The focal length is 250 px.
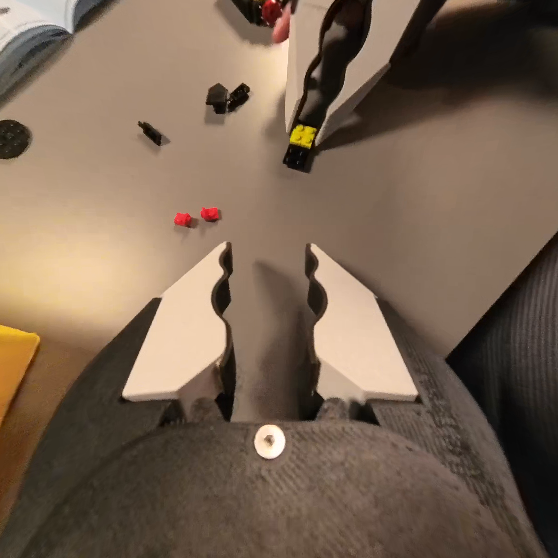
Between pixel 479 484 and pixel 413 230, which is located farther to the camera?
pixel 413 230

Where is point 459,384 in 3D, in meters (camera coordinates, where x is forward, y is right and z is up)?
(0.067, 0.047, -0.027)

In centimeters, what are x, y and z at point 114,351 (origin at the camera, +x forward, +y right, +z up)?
(7.2, -4.8, -2.1)

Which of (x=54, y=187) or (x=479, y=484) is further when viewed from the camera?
(x=54, y=187)

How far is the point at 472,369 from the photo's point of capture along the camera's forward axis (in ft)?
0.718

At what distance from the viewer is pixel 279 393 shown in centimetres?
15.6

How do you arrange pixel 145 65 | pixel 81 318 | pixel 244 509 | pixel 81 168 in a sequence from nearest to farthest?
1. pixel 244 509
2. pixel 81 318
3. pixel 81 168
4. pixel 145 65

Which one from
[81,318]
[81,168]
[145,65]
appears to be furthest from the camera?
[145,65]

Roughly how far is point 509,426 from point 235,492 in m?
0.243

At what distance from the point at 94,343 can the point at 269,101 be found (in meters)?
0.220

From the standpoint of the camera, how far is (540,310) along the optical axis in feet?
0.629

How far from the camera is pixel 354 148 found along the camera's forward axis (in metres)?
0.193

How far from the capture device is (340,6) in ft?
0.497

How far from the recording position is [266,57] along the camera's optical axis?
207 mm

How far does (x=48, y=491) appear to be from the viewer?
0.047m

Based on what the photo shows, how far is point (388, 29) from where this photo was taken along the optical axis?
0.476ft

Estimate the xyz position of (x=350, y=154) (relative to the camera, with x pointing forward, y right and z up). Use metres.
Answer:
(0.192, 0.055, 0.097)

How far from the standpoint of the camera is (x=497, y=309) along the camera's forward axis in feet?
0.704

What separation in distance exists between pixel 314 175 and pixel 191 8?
197 mm

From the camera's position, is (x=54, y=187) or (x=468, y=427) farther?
(x=54, y=187)

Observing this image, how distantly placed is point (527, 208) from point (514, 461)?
0.610 ft

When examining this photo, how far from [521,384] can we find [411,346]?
7.18 inches

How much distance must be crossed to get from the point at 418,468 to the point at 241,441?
0.111ft
